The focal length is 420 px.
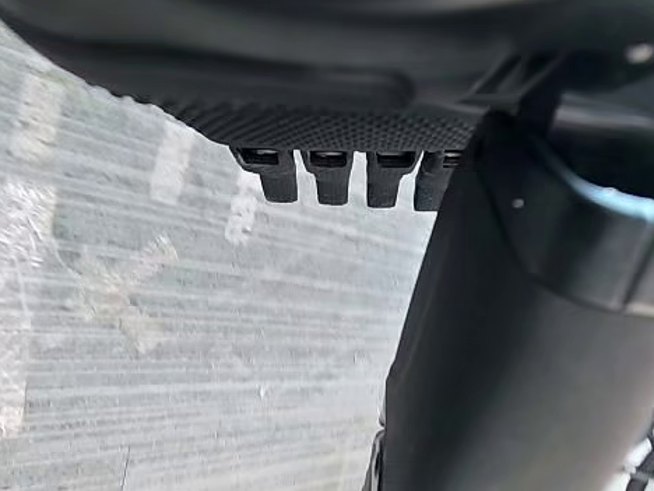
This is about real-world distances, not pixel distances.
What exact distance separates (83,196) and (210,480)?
52.5 centimetres

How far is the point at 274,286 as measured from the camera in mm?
764

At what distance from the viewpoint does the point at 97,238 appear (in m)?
0.59

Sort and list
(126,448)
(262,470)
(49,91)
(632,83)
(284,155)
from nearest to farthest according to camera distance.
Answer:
(632,83) < (284,155) < (49,91) < (126,448) < (262,470)

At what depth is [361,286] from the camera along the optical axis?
2.944 ft

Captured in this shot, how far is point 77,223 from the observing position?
1.882 feet

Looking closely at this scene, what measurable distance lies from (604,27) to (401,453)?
0.204ft

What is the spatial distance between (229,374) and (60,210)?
36.3 centimetres

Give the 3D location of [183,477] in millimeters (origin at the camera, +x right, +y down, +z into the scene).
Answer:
(-244, 398, 710)

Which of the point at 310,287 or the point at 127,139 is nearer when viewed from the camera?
the point at 127,139

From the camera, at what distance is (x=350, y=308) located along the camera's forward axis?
2.905ft

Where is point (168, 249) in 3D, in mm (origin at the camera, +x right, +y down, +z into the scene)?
(-237, 7, 645)

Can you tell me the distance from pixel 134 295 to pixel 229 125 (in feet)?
2.01

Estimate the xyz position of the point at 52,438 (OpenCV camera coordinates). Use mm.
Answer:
(-377, 267, 588)

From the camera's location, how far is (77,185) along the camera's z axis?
1.863 feet

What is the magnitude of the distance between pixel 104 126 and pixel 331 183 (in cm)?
53.7

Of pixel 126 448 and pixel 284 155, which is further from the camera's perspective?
pixel 126 448

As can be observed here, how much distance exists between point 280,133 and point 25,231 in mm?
581

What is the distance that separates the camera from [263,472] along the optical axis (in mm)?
810

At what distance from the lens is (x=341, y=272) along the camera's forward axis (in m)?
0.86

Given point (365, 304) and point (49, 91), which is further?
point (365, 304)

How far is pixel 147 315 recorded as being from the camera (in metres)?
0.64

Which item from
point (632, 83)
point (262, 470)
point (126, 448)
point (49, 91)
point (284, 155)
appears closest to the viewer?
point (632, 83)
